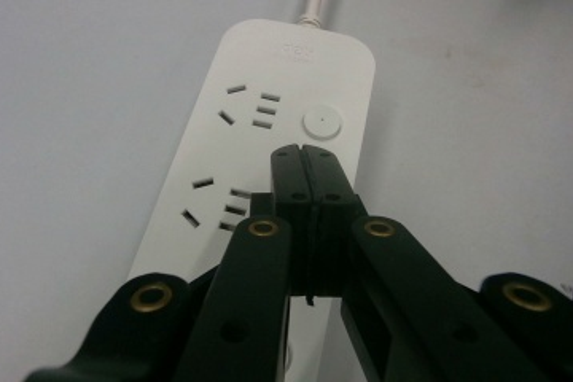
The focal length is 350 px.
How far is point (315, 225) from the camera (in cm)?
8.3
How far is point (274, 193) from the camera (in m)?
0.086
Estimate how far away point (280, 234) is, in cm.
7.3
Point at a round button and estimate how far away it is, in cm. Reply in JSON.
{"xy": [322, 123], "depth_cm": 13.3}
